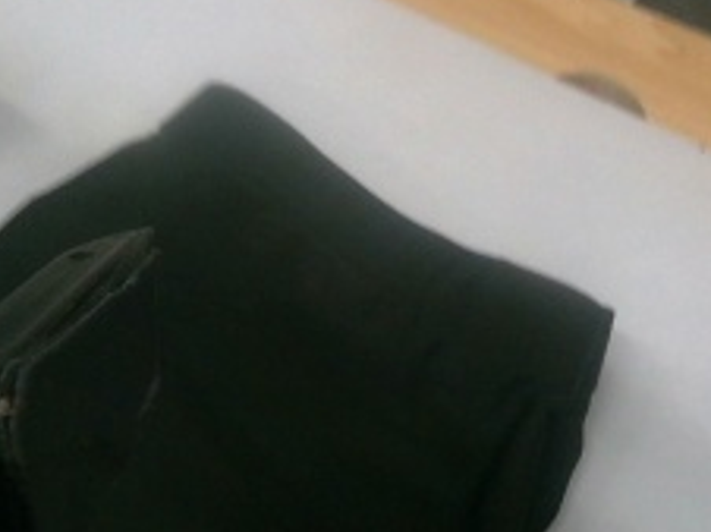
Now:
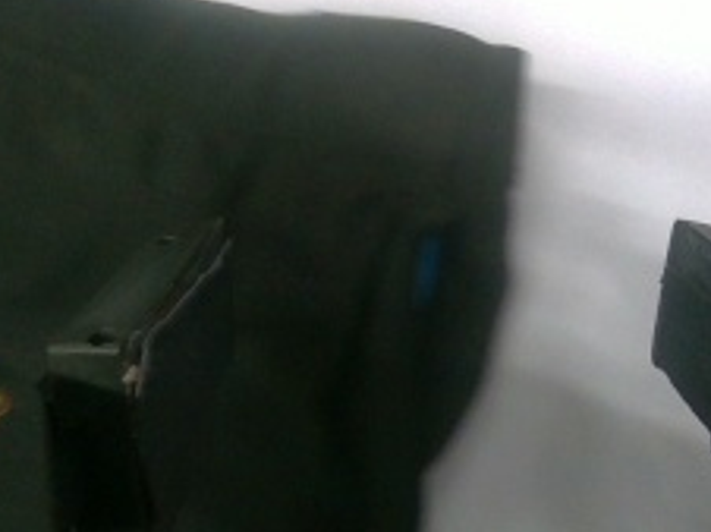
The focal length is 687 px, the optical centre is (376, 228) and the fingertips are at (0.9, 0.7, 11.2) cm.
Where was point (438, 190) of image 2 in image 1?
[561, 383]
